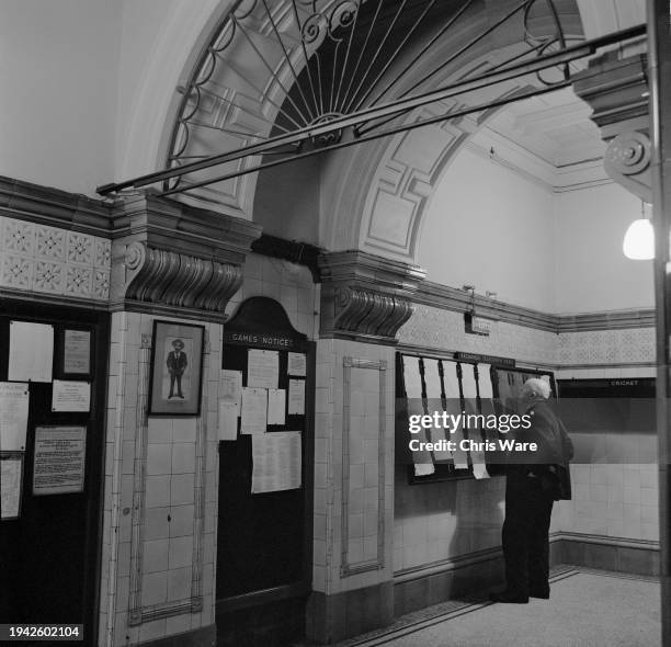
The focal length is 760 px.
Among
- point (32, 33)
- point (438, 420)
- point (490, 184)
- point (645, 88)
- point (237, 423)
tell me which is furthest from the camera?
point (490, 184)

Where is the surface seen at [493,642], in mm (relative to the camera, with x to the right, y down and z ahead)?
(1083, 2178, 5180)

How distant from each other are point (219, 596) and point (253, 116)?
9.38ft

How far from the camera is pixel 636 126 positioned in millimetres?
2611

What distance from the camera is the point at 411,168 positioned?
17.9 ft

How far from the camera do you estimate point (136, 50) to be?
4250 millimetres

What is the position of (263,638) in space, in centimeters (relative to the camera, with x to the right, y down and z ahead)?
(-46, 201, 482)

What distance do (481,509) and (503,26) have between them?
13.4 feet

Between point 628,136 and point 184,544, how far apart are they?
308 centimetres

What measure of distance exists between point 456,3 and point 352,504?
3.35 m

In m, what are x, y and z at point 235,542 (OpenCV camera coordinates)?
(-0.62, 1.36, 4.71)

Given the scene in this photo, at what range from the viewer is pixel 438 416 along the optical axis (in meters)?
6.02

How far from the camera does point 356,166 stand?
17.3 feet

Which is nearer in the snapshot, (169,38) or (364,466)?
(169,38)

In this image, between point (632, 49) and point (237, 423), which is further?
point (237, 423)

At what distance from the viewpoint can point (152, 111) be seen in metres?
4.12

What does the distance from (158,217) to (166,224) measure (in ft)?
0.22

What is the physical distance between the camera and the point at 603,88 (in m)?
2.62

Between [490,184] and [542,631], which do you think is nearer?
[542,631]

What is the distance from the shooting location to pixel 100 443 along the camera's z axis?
3.97 m

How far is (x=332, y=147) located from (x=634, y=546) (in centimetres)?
597

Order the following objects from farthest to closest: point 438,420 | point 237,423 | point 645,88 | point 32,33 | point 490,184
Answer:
point 490,184
point 438,420
point 237,423
point 32,33
point 645,88

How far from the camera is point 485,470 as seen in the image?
251 inches
